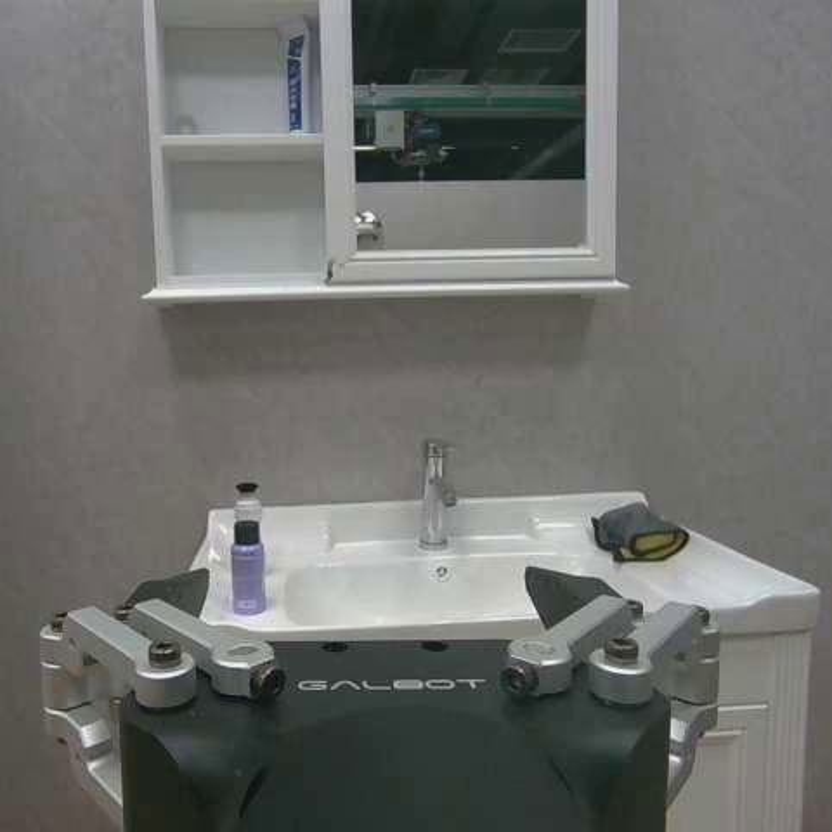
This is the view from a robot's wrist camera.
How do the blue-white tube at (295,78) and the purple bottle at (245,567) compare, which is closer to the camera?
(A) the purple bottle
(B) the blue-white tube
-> A
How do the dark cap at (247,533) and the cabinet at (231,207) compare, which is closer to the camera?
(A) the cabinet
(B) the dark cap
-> B
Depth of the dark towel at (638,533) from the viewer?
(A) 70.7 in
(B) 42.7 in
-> B
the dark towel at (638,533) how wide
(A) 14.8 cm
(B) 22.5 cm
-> A
